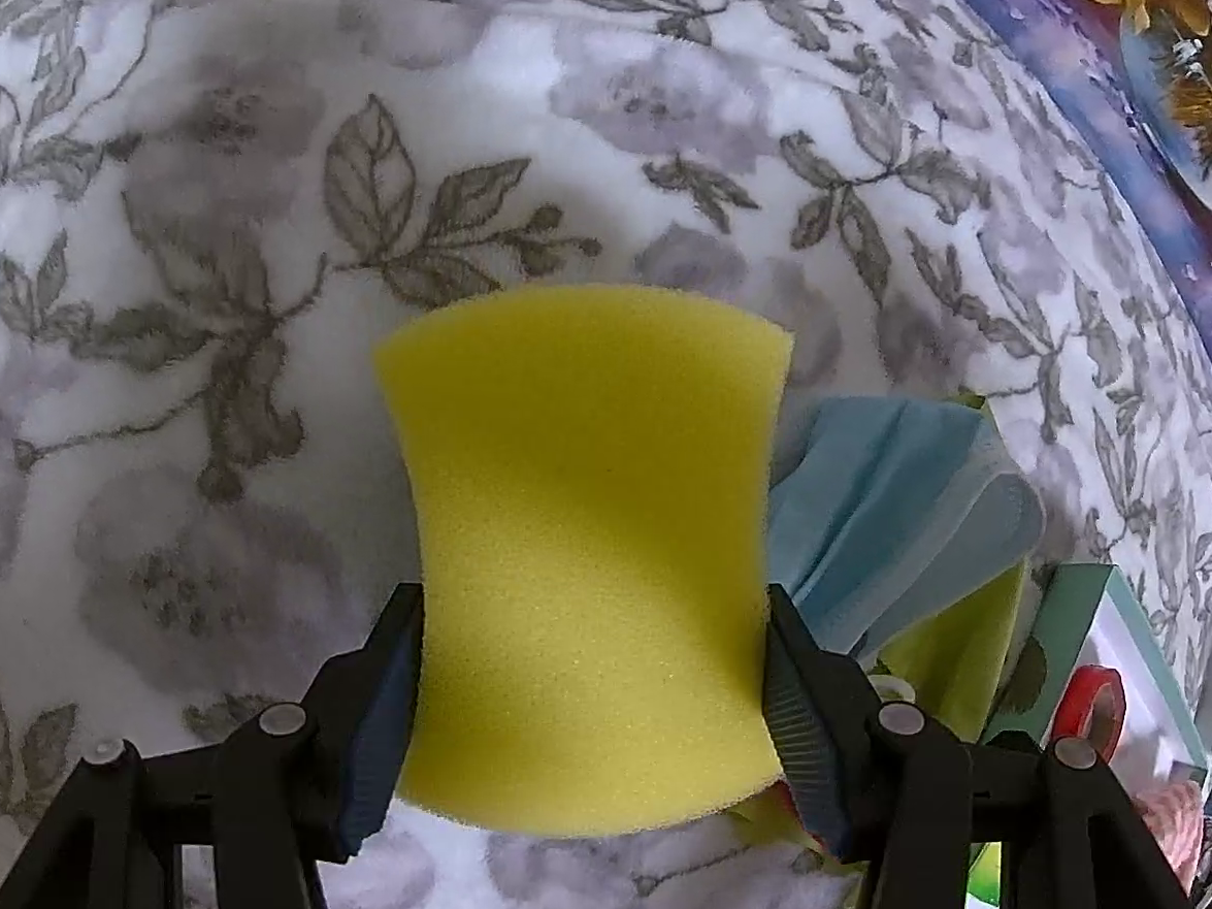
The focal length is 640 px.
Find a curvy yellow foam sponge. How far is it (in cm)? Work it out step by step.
Position in the image: (584, 440)
Edge pixels: (423, 560), (763, 560)
Apparent size = 763 − 423 = 340 px
Actual size ≈ 5.7 cm
Distance = focal length × actual size ÷ apparent size = 640 × 5.7 ÷ 340 = 10.7 cm
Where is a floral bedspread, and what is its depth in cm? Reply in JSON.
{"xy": [252, 49], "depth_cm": 14.6}
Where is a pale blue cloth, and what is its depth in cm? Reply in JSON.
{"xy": [905, 506], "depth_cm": 13.4}
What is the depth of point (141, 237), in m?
0.135
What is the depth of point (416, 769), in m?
0.094
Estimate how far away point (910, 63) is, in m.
0.228
